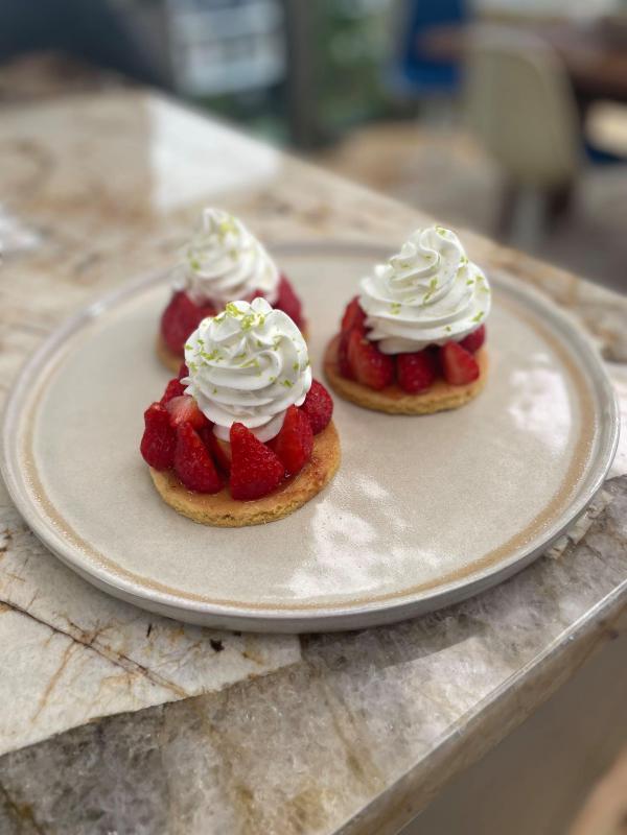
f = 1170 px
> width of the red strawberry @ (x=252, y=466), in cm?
I'd put it at 2.0 cm.
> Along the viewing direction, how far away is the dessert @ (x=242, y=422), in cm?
It's about 47.2 cm away.
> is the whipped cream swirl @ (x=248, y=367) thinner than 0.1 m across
Yes
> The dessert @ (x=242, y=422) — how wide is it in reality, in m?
That'd be about 0.078 m.
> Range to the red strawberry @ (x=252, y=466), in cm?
About 46.7 cm.
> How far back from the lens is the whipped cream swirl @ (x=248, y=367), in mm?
Depth: 467 mm.
